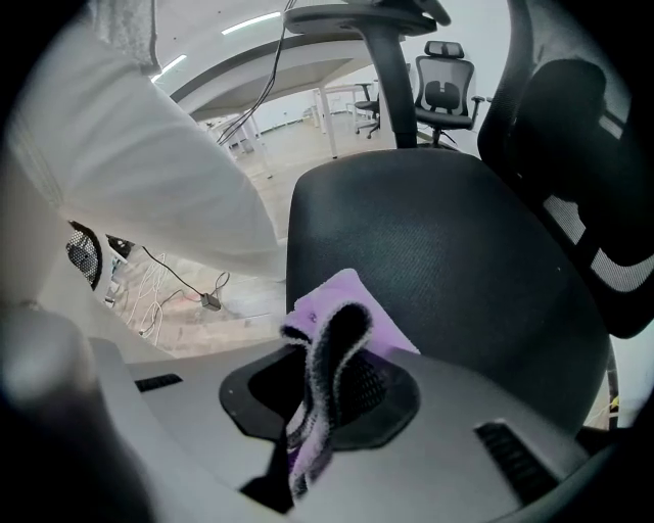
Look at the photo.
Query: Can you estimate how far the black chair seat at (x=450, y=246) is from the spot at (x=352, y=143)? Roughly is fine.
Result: Close to 204 cm.
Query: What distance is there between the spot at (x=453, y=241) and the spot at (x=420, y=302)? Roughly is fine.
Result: Roughly 8 cm.
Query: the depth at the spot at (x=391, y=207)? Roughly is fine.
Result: Close to 18 cm.
